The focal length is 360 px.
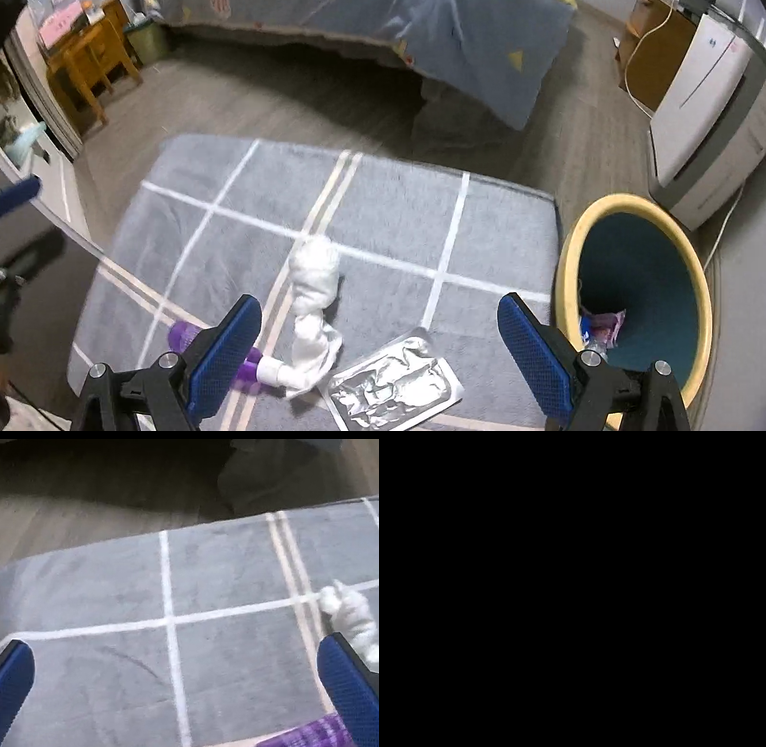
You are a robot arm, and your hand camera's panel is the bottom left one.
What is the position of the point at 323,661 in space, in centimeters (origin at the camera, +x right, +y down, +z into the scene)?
(4.5, 2.4, 11.4)

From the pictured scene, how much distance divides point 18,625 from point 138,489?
0.518 metres

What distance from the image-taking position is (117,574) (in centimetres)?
33.6

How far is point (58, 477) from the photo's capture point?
0.784 m

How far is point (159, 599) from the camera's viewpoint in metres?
0.322

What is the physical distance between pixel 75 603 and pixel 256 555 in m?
0.181

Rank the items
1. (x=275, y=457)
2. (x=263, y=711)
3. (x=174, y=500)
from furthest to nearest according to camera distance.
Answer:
(x=174, y=500) > (x=275, y=457) > (x=263, y=711)

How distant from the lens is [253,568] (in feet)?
1.111

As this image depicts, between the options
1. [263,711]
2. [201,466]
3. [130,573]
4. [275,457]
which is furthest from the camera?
[201,466]

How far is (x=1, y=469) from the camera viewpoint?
81.6 cm

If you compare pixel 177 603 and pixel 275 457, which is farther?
pixel 275 457

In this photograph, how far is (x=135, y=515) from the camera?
703mm

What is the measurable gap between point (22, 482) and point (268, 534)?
2.250 ft

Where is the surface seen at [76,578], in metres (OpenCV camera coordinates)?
(-0.110, -0.012, 0.334)

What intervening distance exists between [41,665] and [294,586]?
0.240 metres

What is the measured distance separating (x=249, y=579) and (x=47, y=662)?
198mm

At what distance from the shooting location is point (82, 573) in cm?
33.7

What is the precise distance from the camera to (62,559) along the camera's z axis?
34.7cm

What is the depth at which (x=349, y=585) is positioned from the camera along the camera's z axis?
0.323 m

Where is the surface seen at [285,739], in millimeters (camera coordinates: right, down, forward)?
(66, 103, 226)

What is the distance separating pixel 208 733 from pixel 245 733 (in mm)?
28

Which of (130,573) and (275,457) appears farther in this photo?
(275,457)

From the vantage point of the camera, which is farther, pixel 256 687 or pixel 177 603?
pixel 177 603
